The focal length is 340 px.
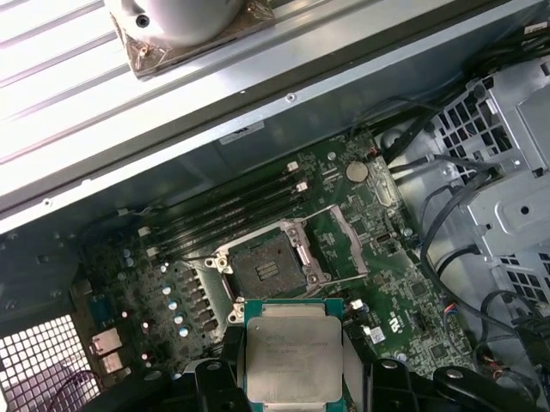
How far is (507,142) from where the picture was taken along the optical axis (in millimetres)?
250

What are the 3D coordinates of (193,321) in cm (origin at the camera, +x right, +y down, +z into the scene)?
(-7.3, 10.3, 31.5)

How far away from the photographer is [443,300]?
31.2cm

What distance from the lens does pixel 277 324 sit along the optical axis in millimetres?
154

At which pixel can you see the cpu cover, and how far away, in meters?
(353, 243), 0.318 meters

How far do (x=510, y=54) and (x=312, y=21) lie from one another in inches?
7.36

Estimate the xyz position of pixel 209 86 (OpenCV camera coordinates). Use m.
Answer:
(-0.065, -0.126, 0.347)

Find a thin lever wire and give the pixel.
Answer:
[339,280]

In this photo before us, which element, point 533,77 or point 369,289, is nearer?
point 533,77

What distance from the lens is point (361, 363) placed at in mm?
122

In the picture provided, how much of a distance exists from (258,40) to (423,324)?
0.322m

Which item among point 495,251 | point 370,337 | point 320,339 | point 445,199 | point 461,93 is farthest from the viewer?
point 445,199

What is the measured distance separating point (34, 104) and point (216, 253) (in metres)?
0.247

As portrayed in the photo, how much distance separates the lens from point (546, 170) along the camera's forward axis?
23.9cm

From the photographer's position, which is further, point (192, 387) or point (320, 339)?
point (320, 339)

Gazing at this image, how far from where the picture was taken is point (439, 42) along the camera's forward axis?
179 mm

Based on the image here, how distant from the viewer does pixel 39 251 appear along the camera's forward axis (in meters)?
0.236

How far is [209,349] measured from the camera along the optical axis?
310 mm

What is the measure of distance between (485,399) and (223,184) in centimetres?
26.4
